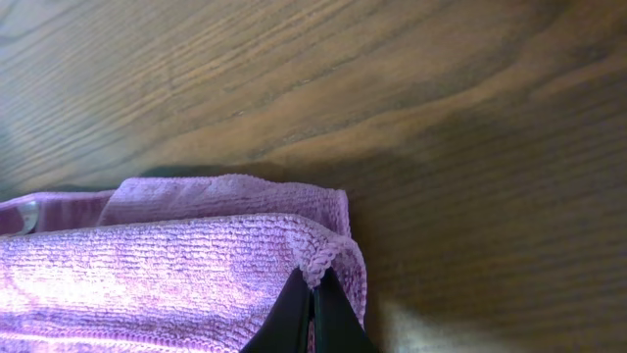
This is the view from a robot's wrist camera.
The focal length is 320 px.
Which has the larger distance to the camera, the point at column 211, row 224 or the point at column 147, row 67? point at column 147, row 67
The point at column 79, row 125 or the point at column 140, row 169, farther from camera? point at column 79, row 125
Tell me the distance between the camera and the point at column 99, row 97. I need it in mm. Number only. 224
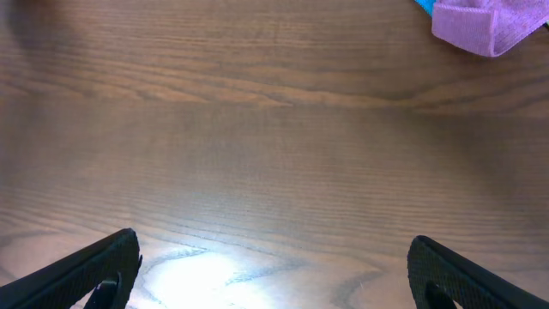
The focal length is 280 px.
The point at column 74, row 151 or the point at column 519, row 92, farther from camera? point at column 74, row 151
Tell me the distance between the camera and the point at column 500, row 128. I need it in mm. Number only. 306
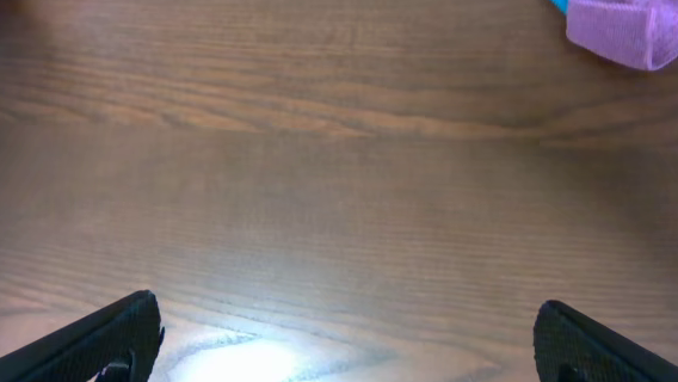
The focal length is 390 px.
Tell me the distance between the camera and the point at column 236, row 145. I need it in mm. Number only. 362
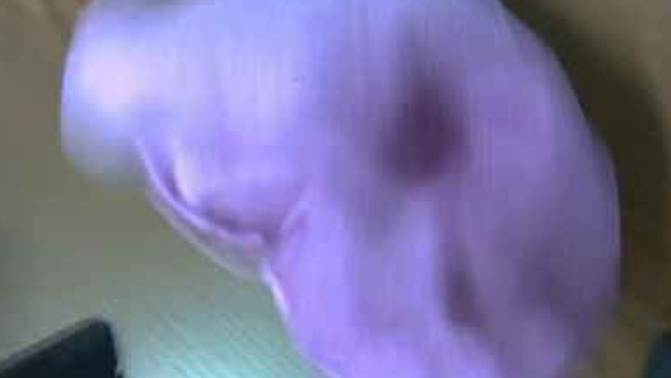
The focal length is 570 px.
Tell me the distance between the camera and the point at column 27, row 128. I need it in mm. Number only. 302
